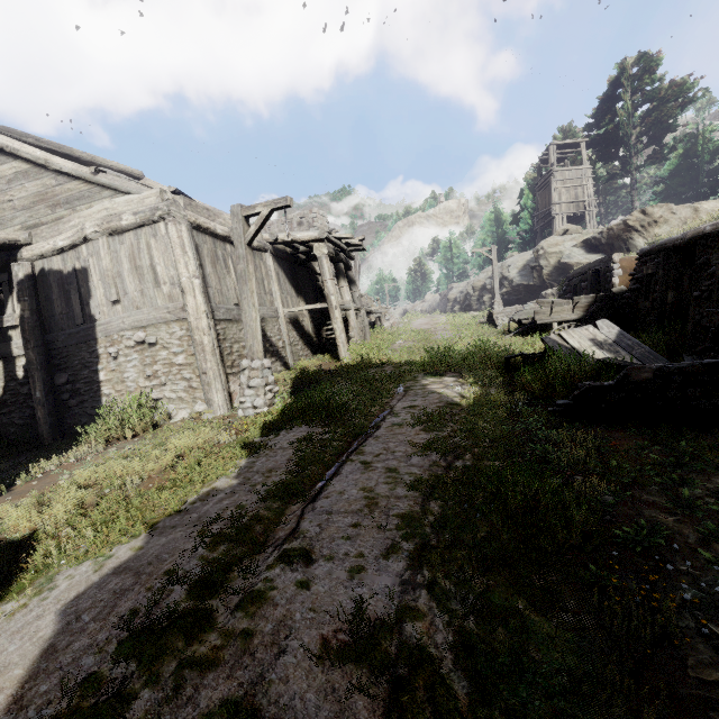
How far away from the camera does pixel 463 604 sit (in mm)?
2496

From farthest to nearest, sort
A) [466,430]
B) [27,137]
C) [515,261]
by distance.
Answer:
[515,261] → [27,137] → [466,430]

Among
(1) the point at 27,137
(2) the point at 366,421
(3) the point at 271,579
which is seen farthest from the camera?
(1) the point at 27,137

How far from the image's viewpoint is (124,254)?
29.7 ft

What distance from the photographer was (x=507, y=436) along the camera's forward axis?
16.9ft

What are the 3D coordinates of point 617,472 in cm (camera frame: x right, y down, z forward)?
(278, 122, 388)

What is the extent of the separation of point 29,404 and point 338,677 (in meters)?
11.9

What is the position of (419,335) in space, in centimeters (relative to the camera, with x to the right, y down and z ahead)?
(275, -111, 1645)

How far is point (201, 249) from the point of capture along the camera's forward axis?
966 centimetres

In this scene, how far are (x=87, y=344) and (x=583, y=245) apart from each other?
87.9 feet

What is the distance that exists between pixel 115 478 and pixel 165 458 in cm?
71

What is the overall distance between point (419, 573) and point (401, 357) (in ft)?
31.6

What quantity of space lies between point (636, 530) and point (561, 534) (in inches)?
25.8

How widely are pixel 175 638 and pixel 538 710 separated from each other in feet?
7.67

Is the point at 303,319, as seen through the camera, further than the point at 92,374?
Yes

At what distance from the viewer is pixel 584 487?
3.87 m

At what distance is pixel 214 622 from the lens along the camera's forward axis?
2.58 metres

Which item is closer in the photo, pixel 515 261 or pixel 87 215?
pixel 87 215

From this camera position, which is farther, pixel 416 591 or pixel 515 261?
pixel 515 261

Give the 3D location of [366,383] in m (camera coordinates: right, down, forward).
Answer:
(0.18, 0.59, 8.73)

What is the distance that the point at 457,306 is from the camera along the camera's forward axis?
1639 inches

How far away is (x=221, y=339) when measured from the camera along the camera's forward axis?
9641 millimetres

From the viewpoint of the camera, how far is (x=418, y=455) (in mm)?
4730
